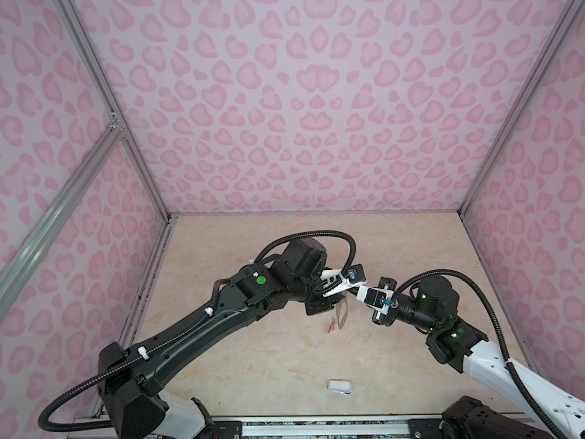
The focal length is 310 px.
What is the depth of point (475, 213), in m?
1.20
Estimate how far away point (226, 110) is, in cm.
94.8
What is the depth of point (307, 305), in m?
0.65
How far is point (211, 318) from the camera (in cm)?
46.0
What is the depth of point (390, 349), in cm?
88.9
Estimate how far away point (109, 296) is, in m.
0.93
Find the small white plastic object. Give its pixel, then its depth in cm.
(336, 386), 81.0 cm
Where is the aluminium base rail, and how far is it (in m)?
(426, 434), 0.748 m
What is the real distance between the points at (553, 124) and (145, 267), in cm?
133.3
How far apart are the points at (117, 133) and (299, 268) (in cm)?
72.5
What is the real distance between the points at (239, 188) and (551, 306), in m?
1.04
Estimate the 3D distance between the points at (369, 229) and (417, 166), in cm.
27.8
